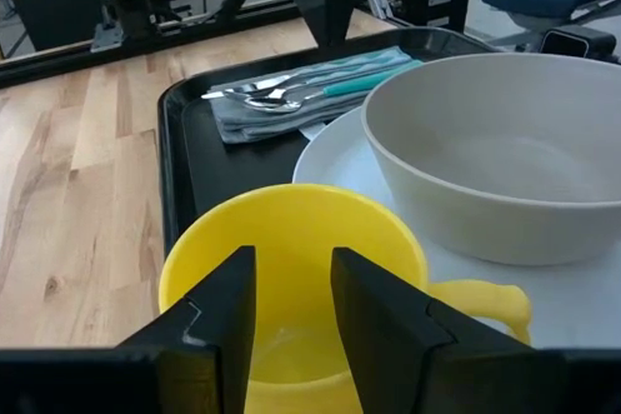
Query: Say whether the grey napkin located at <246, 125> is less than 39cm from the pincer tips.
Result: yes
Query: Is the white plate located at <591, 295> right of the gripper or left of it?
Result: right
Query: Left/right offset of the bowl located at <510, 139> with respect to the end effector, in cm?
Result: 17.3 to the right
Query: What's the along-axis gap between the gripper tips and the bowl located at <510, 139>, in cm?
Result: 19.2
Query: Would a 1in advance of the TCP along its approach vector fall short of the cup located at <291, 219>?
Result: yes
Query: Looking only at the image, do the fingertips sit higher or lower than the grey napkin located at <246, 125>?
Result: lower
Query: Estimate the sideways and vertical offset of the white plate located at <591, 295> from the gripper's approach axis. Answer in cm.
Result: 16.1 to the right, then 6.4 down
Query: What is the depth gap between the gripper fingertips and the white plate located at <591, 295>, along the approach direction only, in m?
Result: 0.079
